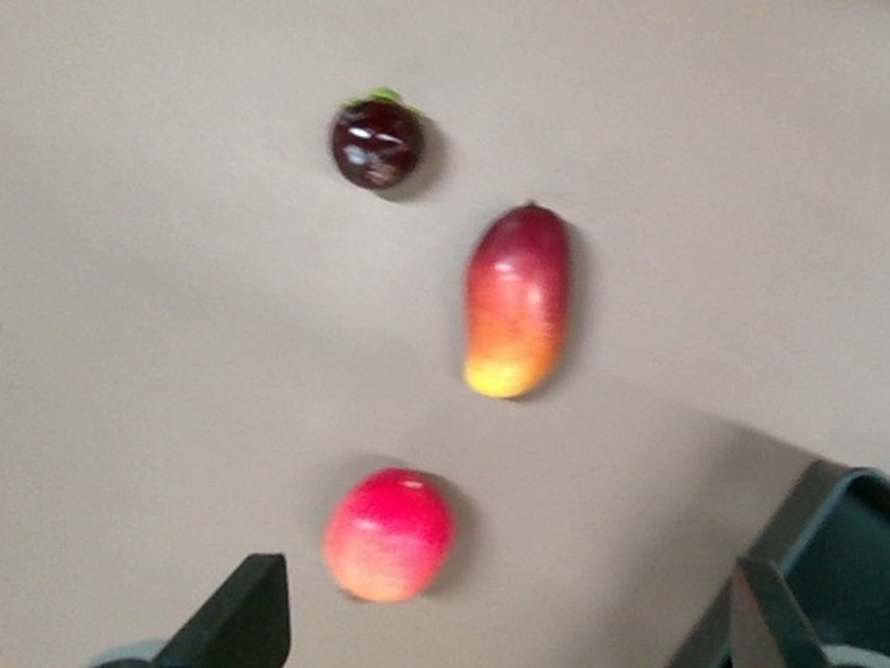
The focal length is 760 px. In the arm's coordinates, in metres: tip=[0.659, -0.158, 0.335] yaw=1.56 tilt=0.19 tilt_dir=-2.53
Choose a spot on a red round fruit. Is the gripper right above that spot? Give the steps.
Red round fruit: at (392, 534)
Where the gripper would land: (602, 439)
Offset right in the image ≈ -0.122 m
Offset up in the image ≈ -0.049 m
Image right, in the arm's axes = (cos(yaw), sin(yaw)) = (cos(1.56), sin(1.56)) = (0.011, 1.000)
Image up, in the arm's axes = (-sin(yaw), cos(yaw)) = (-1.000, 0.011)
Move = offset right × image right + offset up × image up = -0.122 × (0.011, 1.000) + (-0.049) × (-1.000, 0.011) = (0.048, -0.123) m
Goal = tip + move = (0.659, -0.158) + (0.048, -0.123) = (0.707, -0.281) m
Distance to move = √(0.048² + (-0.123)²) = 0.132 m
Lined up (within 0.02 m)? 0.132 ≥ 0.02, so no
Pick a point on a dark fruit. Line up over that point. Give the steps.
Dark fruit: at (380, 145)
Where the gripper would land: (602, 439)
Offset right in the image ≈ -0.133 m
Offset up in the image ≈ 0.190 m
Image right, in the arm's axes = (cos(yaw), sin(yaw)) = (cos(1.56), sin(1.56)) = (0.011, 1.000)
Image up, in the arm's axes = (-sin(yaw), cos(yaw)) = (-1.000, 0.011)
Move = offset right × image right + offset up × image up = -0.133 × (0.011, 1.000) + 0.190 × (-1.000, 0.011) = (-0.191, -0.131) m
Goal = tip + move = (0.659, -0.158) + (-0.191, -0.131) = (0.468, -0.289) m
Distance to move = √((-0.191)² + (-0.131)²) = 0.232 m
Lined up before the move (within 0.02 m)? 0.232 ≥ 0.02, so no
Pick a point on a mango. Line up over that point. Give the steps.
Mango: at (517, 300)
Where the gripper would land: (602, 439)
Offset right in the image ≈ -0.046 m
Offset up in the image ≈ 0.089 m
Image right, in the arm's axes = (cos(yaw), sin(yaw)) = (cos(1.56), sin(1.56)) = (0.011, 1.000)
Image up, in the arm's axes = (-sin(yaw), cos(yaw)) = (-1.000, 0.011)
Move = offset right × image right + offset up × image up = -0.046 × (0.011, 1.000) + 0.089 × (-1.000, 0.011) = (-0.090, -0.045) m
Goal = tip + move = (0.659, -0.158) + (-0.090, -0.045) = (0.569, -0.203) m
Distance to move = √((-0.090)² + (-0.045)²) = 0.101 m
Lined up before the move (within 0.02 m)? 0.101 ≥ 0.02, so no
